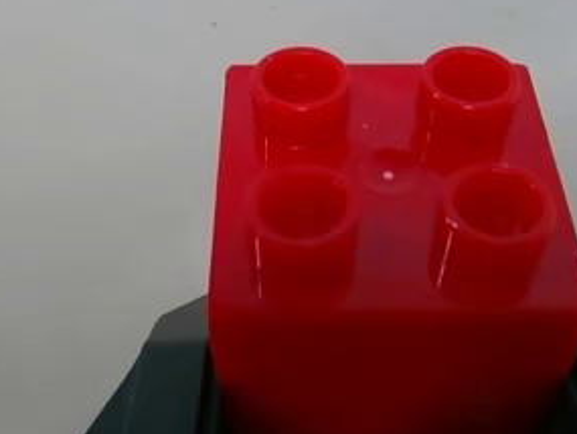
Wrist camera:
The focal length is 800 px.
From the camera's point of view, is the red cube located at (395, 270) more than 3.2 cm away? yes
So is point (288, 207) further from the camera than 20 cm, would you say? no
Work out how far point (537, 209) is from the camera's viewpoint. 6.7 cm
